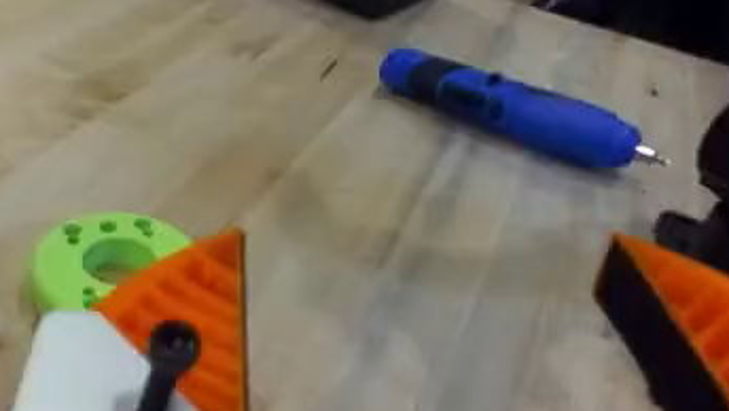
Tell me the distance from the camera to the spot at (68, 41).
Options: 0.361 m | 0.213 m | 0.609 m | 1.029 m
Answer: 0.609 m
Which is further off, the spot at (354, 295) or the spot at (374, 407)?
Options: the spot at (374, 407) | the spot at (354, 295)
Answer: the spot at (354, 295)
What's the distance from my viewpoint to the spot at (291, 386)?
Options: 0.370 m | 0.078 m | 0.170 m
Answer: 0.370 m
Say which is nearer to the lens: the spot at (329, 126) or the spot at (452, 348).
Options: the spot at (329, 126) | the spot at (452, 348)
Answer: the spot at (452, 348)
depth of the spot at (187, 325)
Options: 0.129 m | 0.032 m | 0.064 m
Answer: 0.129 m
Roughly how far is the spot at (374, 407) from the spot at (452, 348) in the actual scene?
Options: 0.096 m | 0.048 m | 0.034 m | 0.068 m
Answer: 0.068 m
